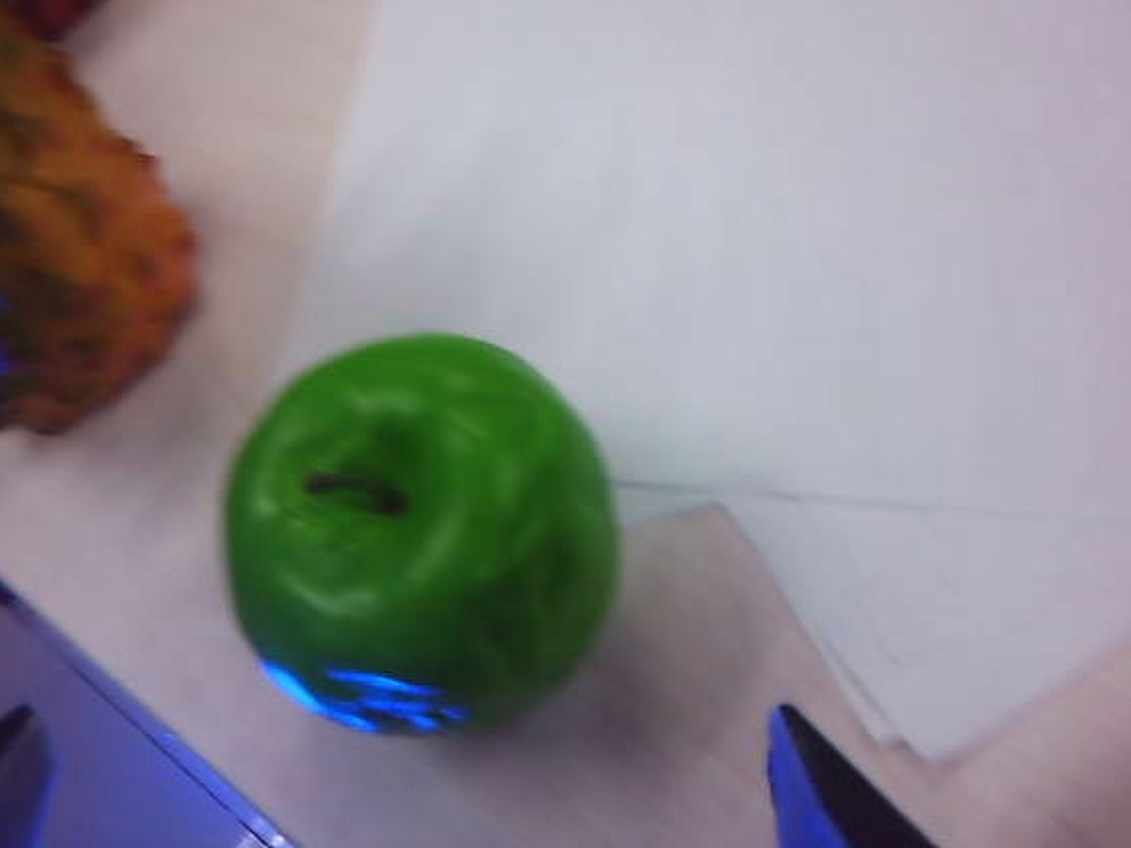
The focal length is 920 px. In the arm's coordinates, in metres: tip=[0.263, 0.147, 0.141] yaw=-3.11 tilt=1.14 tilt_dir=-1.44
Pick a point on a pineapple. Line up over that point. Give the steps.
Pineapple: at (13, 261)
Spot straight below the gripper: (573, 845)
Error right in the image ≈ -0.115 m
Error up in the image ≈ 0.113 m
Image right, in the arm's axes = (cos(yaw), sin(yaw)) = (cos(-3.11), sin(-3.11)) = (-1.000, -0.032)
Image up, in the arm's axes = (-sin(yaw), cos(yaw)) = (0.032, -1.000)
Move = error right · image right + error up · image up = -0.115 · (-1.000, -0.032) + 0.113 · (0.032, -1.000) = (0.119, -0.109) m
Target = tip + move = (0.263, 0.147) + (0.119, -0.109) = (0.382, 0.038) m
Length of the move = √(0.119² + (-0.109)²) = 0.161 m
Lined up before moving (within 0.02 m)? 0.161 ≥ 0.02, so no
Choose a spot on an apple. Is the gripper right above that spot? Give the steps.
Apple: at (420, 525)
Spot straight below the gripper: (573, 845)
Error right in the image ≈ -0.016 m
Error up in the image ≈ 0.044 m
Image right, in the arm's axes = (cos(yaw), sin(yaw)) = (cos(-3.11), sin(-3.11)) = (-1.000, -0.032)
Image up, in the arm's axes = (-sin(yaw), cos(yaw)) = (0.032, -1.000)
Move = error right · image right + error up · image up = -0.016 · (-1.000, -0.032) + 0.044 · (0.032, -1.000) = (0.017, -0.043) m
Target = tip + move = (0.263, 0.147) + (0.017, -0.043) = (0.280, 0.104) m
Length of the move = √(0.017² + (-0.043)²) = 0.046 m
Lined up (within 0.02 m)? 0.046 ≥ 0.02, so no
